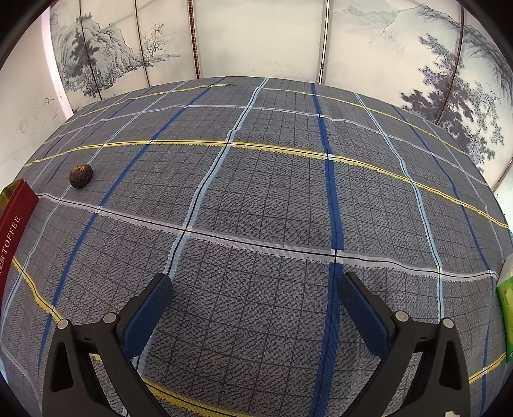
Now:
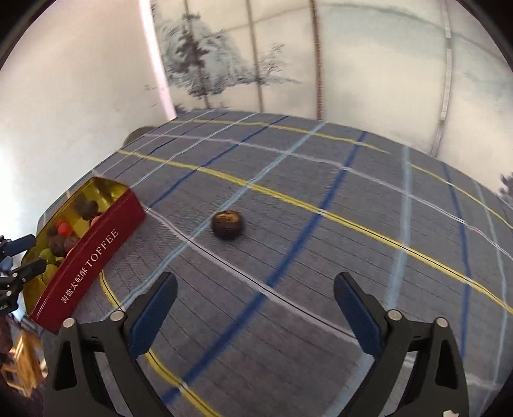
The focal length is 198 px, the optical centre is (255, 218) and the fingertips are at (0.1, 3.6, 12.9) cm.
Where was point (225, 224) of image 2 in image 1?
[75, 175]
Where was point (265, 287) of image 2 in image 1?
[98, 207]
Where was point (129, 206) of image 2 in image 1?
[23, 193]
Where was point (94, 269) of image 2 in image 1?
[8, 254]
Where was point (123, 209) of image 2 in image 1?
[20, 198]
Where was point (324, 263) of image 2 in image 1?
[142, 175]
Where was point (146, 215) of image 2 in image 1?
[38, 199]
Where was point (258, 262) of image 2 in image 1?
[97, 193]
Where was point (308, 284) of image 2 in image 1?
[128, 194]
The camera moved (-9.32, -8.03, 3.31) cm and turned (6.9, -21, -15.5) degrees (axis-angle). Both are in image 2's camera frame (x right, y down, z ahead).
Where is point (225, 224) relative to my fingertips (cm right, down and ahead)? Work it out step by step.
Same point in image 1: (75, 175)
Lens distortion: too large to triangulate
Estimated depth ≈ 19.3 cm
Right of the camera = (x - centre x) × depth / focal length = (225 - 255) × 19.3 / 198 = -2.9 cm
Down from the camera = (y - centre y) × depth / focal length = (224 - 218) × 19.3 / 198 = 0.6 cm
Offset = (right, down, depth) - fingertips = (-2.9, 0.6, 19.3) - (0.1, 3.6, 12.9) = (-3.0, -3.0, 6.4) cm
Between the fingers? no
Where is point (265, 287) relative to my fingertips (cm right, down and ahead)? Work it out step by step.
Same point in image 1: (98, 207)
Lens distortion: too large to triangulate
Estimated depth ≈ 16.1 cm
Right of the camera ≈ 0.9 cm
Down from the camera ≈ 5.9 cm
Offset = (right, down, depth) - fingertips = (0.9, 5.9, 16.1) - (0.1, 3.6, 12.9) = (0.8, 2.3, 3.2) cm
Between the fingers? no
